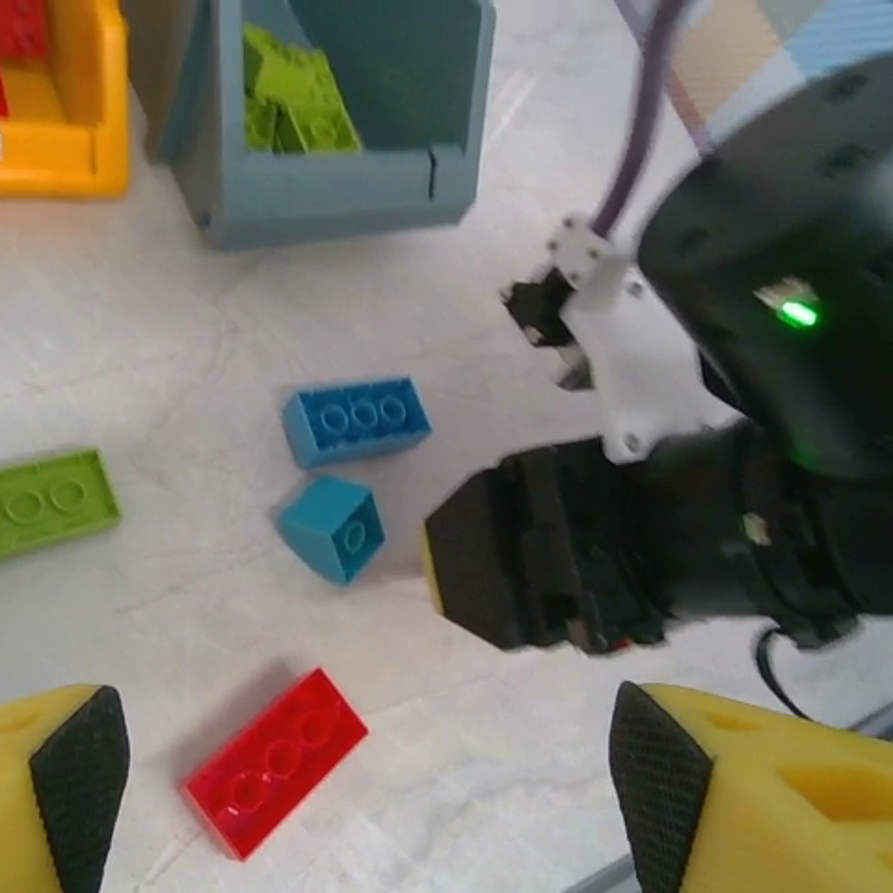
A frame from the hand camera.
**how wide the flat red brick located at column 276, row 759 is (centimeters)? No need to be exact. Answer in JSON.**
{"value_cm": 3}

**What's the depth to the lime green three-stud brick located at column 21, row 508 (centimeters)? No need to be exact. Answer in JSON.**
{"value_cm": 27}

**How far back from the lens is the flat red brick located at column 276, row 759 (centimeters)? No need to be exact. Answer in JSON.**
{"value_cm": 26}

**Give me the longest visible dimension of the flat red brick located at column 276, row 759. In centimeters, please. No need to be exact. Answer in JSON.**
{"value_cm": 6}

